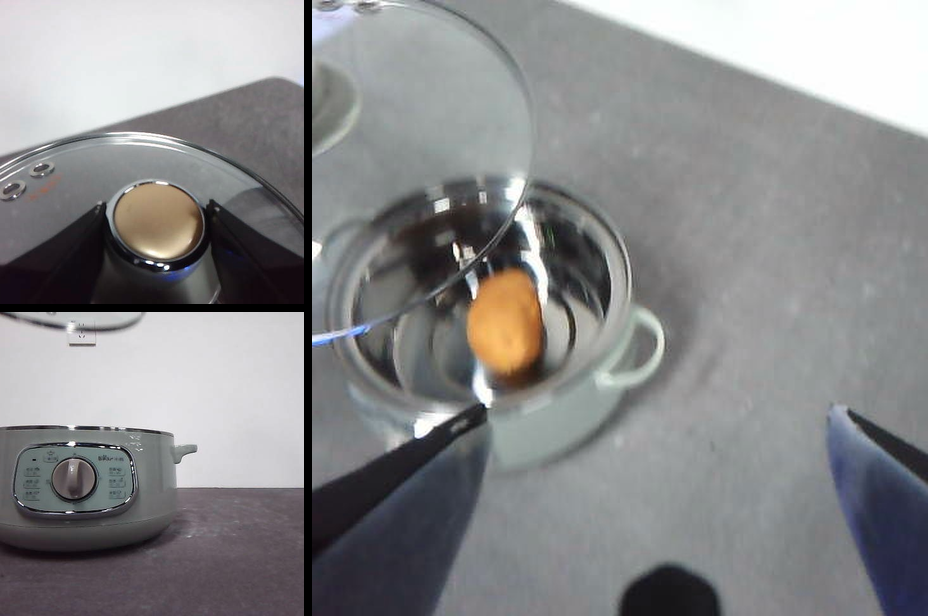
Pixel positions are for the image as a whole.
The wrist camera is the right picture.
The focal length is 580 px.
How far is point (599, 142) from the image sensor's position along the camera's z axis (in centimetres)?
74.5

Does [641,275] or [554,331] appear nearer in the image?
[554,331]

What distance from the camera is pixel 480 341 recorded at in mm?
486

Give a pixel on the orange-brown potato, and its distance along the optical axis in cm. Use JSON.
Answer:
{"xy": [503, 321], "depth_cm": 48.3}

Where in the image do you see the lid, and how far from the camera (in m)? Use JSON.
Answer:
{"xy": [369, 167], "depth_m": 0.723}

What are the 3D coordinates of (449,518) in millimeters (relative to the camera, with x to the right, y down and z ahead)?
(-31, 39, 110)

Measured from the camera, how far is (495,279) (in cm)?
51.1

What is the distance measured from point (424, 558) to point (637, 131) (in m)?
0.710

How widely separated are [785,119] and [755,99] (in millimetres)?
55

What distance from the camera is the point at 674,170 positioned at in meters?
0.718

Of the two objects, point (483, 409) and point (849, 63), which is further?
point (849, 63)

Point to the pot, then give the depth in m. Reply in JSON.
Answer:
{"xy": [561, 410], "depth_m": 0.442}

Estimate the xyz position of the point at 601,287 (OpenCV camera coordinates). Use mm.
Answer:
(-16, -18, 512)

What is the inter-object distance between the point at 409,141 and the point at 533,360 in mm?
401

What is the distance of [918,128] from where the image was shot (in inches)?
29.44

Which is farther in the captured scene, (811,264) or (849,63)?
(849,63)

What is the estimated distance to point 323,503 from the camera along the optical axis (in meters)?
0.087

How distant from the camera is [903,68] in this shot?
0.699 metres

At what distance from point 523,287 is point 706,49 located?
21.11 inches

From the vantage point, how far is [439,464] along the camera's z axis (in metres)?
0.104
